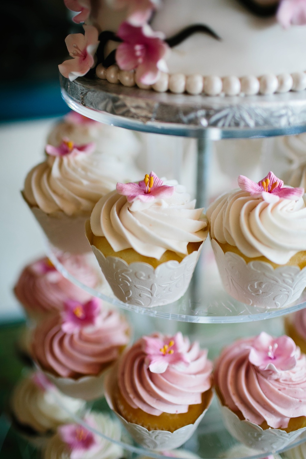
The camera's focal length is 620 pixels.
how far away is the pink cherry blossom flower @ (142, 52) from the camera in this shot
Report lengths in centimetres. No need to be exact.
33 cm
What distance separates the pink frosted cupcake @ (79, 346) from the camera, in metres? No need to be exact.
0.48 m
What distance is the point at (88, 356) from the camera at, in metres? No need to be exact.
0.48 m
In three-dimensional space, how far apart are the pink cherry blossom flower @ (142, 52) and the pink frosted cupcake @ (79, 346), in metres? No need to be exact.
0.25 m
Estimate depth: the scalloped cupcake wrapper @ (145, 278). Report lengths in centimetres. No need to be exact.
37 cm
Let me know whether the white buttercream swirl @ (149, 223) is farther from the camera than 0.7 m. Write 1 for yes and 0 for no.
0
